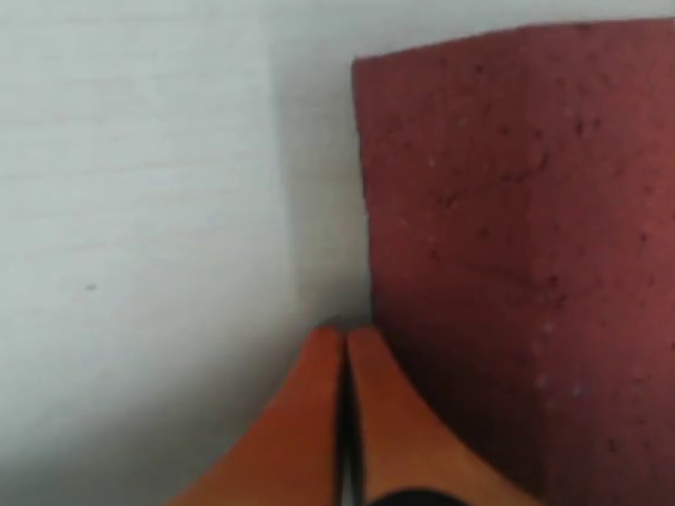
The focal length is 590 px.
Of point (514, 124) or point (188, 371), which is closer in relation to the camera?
point (514, 124)

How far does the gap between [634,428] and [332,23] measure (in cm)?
8.8

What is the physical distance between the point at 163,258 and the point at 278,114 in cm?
3.4

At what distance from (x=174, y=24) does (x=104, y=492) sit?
0.084 meters

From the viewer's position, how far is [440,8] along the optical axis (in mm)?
123

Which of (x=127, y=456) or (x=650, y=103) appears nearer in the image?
(x=650, y=103)

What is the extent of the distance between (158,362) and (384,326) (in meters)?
0.044

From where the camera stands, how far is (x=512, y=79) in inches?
3.03

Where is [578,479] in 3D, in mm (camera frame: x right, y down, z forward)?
(36, 34, 92)

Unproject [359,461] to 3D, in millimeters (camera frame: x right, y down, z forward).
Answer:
(3, 31, 92)

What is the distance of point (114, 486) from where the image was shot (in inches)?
4.38

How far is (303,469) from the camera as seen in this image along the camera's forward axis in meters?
0.072

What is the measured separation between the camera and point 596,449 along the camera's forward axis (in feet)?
0.305

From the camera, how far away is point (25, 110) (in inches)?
3.66

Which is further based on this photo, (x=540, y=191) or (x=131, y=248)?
(x=131, y=248)

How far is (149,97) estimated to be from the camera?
10.1cm

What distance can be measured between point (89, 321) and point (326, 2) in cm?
7.3

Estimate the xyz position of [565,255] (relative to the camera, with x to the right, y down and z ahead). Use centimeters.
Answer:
(3.2, 0.0, 8.3)

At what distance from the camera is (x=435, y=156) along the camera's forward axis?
3.70 inches

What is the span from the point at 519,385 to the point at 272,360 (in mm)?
52

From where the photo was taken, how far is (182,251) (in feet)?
0.356
